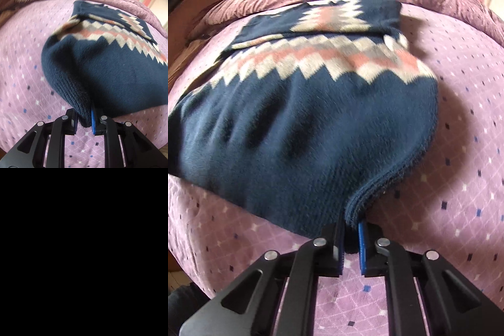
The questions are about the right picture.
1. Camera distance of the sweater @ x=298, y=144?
156 mm
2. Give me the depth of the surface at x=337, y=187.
135 mm
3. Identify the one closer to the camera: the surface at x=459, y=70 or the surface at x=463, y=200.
the surface at x=463, y=200
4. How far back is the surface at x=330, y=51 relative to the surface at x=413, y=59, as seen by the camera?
41 mm
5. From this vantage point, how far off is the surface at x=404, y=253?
61 mm
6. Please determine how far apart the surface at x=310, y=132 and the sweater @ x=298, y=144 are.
19 mm
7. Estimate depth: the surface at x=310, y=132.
161 mm
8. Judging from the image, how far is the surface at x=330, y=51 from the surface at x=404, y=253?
260 mm
